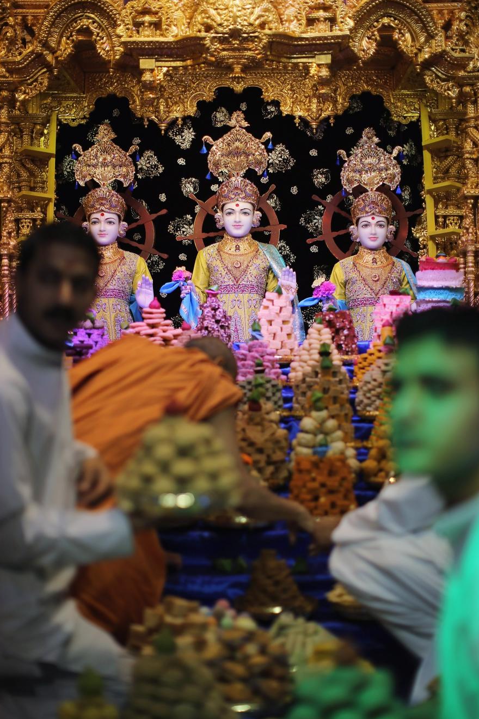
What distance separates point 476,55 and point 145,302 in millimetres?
3020

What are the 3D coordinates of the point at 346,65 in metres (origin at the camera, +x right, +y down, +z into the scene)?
(0.83, -2.28, 7.91)

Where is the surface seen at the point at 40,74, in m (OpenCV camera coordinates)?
(-1.49, -2.13, 7.62)

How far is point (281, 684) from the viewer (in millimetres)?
2045

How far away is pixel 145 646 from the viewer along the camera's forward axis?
2.06 m

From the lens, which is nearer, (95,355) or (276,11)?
(95,355)

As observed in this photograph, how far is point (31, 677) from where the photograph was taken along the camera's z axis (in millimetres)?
2036

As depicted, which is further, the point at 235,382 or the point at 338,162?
the point at 338,162

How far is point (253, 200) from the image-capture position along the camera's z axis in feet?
24.6

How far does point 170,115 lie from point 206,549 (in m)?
5.06

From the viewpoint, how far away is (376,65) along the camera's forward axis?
8109 millimetres

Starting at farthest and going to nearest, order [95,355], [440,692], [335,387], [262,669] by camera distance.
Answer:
[335,387]
[95,355]
[262,669]
[440,692]

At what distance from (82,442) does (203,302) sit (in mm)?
5129

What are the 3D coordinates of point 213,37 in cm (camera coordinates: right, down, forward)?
(-19, -236, 746)

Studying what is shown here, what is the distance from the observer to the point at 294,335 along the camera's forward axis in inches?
254

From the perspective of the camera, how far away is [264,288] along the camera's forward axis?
7.52m

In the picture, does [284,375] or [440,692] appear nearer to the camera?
[440,692]

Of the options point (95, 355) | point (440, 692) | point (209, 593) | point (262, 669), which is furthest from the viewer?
point (209, 593)

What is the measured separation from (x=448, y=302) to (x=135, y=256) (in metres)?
2.67

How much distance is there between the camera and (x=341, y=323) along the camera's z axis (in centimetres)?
616

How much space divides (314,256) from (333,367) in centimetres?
365

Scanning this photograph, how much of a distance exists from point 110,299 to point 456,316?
5859 millimetres

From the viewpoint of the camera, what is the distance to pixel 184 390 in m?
2.59
